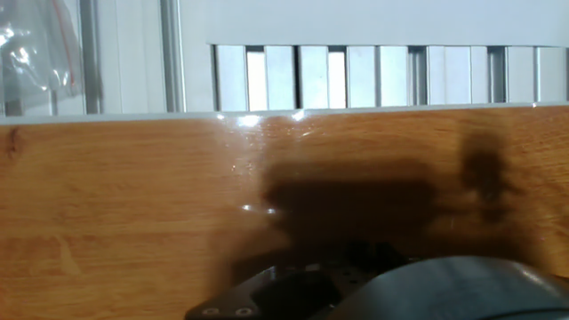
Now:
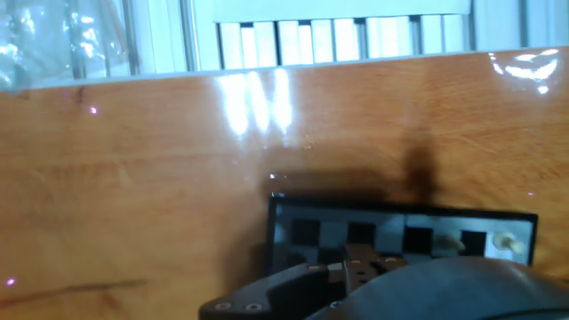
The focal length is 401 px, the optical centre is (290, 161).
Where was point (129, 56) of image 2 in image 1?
[86, 86]
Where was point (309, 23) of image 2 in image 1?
[344, 50]
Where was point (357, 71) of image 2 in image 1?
[409, 120]
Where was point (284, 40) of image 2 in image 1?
[307, 69]
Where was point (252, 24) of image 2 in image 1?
[262, 48]
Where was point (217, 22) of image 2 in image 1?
[213, 44]
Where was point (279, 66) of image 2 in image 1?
[298, 108]
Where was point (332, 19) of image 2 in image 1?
[376, 45]
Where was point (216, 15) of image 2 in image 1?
[211, 36]
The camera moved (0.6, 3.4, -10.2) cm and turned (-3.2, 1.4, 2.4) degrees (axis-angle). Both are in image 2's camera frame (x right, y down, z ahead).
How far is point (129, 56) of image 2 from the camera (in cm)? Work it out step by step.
Match in image 1: (86, 86)
Lens distortion: small
With the camera's turn undone = (86, 86) rotated by (3.2, -1.4, -2.4) degrees = (68, 70)
Shift in x = 68 - 129 = -61 px
Pixels from centre = 68 - 290 = -222 px
Depth = (focal length · move right - pixels from centre · move ahead) / shift = (401 · 0.6 - (-222) · (-10.2)) / (-61) = (240.6 - 2264.4) / (-61) = -2023.8 / (-61) = 33.2 cm
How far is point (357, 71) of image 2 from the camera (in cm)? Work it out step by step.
Match in image 1: (409, 120)
Lens distortion: small
With the camera's turn undone = (409, 120) rotated by (3.2, -1.4, -2.4) degrees = (397, 93)
Shift in x = 397 - 357 = 40 px
Pixels from centre = 397 - 290 = 107 px
Depth = (focal length · move right - pixels from centre · move ahead) / shift = (401 · 0.6 - 107 · (-10.2)) / 40 = (240.6 - (-1091.4)) / 40 = 1332 / 40 = 33.3 cm
